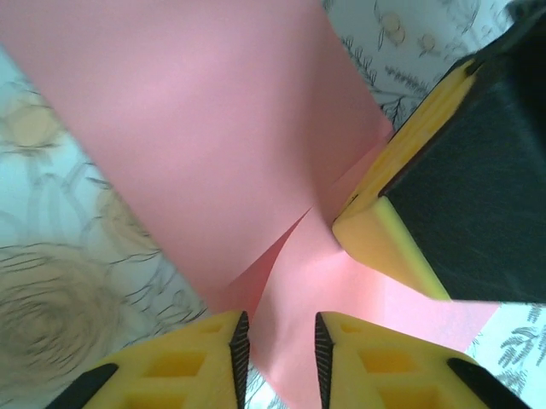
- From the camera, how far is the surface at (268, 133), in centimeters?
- 11.5 centimeters
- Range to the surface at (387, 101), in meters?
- 0.134 meters
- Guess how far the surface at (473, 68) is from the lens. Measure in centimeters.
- 8.4 centimeters
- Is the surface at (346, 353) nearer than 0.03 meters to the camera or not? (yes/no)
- no
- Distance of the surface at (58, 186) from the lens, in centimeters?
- 9.2 centimeters
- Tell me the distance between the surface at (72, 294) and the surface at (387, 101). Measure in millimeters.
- 129 millimeters
